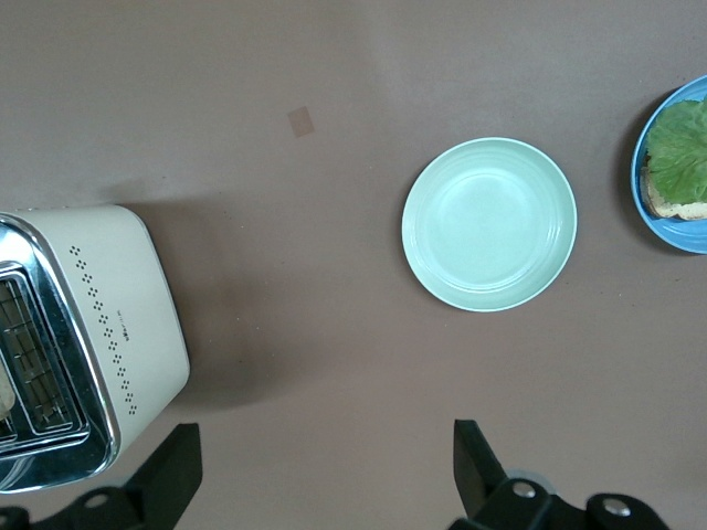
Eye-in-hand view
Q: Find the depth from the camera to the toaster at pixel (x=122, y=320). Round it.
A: 0.41 meters.
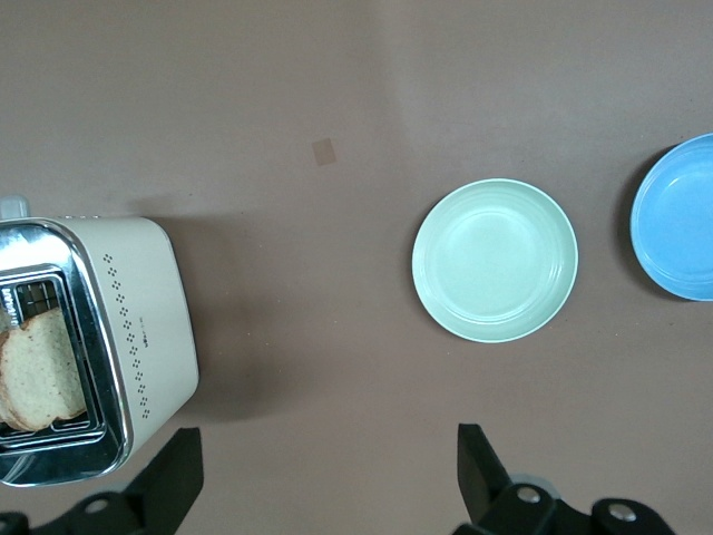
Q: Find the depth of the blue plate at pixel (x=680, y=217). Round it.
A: 0.52 meters.
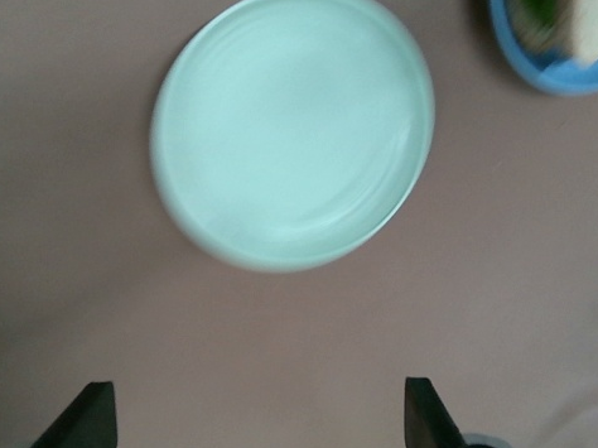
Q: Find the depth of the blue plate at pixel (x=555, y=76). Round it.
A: 0.39 meters.
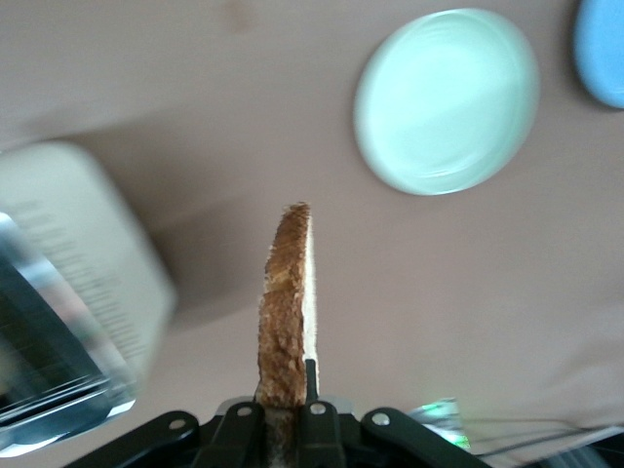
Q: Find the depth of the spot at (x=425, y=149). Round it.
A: 0.46 meters.
